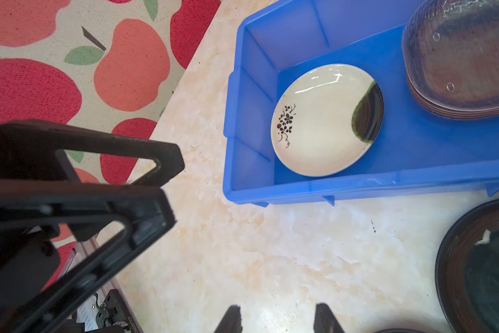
Query: Which way should the cream plate at [327, 119] slide to reach the nearer side edge of the photo, left or right?
Result: right
Query: Suppose two copies of the cream plate at [327, 119] slid sideways at the same speed in opposite directions. Which way, right or left, is the one that exits the photo last going?
Result: left
